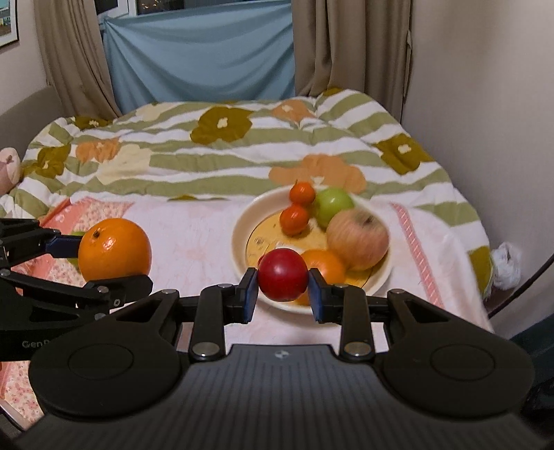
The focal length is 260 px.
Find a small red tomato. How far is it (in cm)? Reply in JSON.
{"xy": [283, 271], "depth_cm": 13.4}
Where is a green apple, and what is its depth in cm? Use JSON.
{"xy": [331, 200], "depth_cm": 32.2}
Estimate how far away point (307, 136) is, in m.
0.85
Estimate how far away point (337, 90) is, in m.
1.10
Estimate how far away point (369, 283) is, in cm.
26.9
